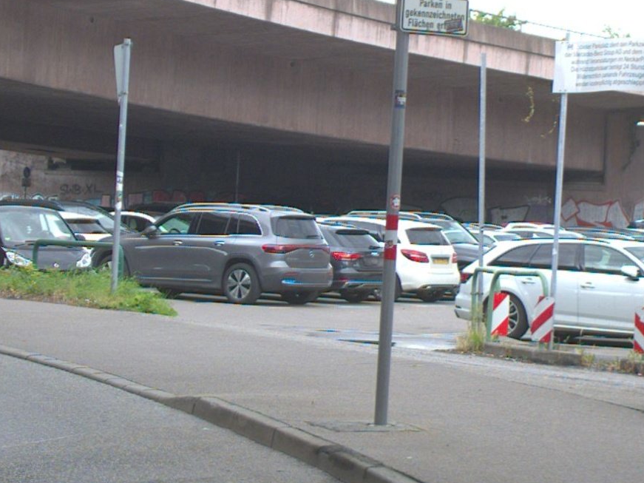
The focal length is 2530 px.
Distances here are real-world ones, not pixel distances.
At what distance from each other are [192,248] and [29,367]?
22568 mm

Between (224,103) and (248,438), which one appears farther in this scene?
(224,103)

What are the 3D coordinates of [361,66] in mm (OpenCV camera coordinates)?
(1143, -4928, 72090)

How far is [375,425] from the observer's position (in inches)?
612

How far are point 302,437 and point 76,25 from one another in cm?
4899

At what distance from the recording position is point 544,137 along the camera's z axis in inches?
3145

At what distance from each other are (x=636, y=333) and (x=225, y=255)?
38.6 ft

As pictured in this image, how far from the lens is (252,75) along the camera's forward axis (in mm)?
69067

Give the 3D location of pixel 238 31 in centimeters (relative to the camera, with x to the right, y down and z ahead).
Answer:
(-217, -540, 6561)

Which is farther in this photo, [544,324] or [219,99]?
[219,99]

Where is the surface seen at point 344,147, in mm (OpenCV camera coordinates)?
(706, -2868, 77833)

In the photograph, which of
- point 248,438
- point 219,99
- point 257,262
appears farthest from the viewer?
point 219,99

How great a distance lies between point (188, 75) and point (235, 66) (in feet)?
6.76

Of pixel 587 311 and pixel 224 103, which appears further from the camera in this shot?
pixel 224 103

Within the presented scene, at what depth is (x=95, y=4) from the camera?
6189 centimetres

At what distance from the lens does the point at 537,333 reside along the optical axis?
34.2 m

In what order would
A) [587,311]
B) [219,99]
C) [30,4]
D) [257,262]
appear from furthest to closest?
[219,99]
[30,4]
[257,262]
[587,311]

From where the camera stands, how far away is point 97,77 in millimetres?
63663

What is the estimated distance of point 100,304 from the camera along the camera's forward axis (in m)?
29.6

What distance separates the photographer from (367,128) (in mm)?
73326

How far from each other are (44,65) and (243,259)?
65.4 ft

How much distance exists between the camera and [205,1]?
60.5m

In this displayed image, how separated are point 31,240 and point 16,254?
1.11 metres
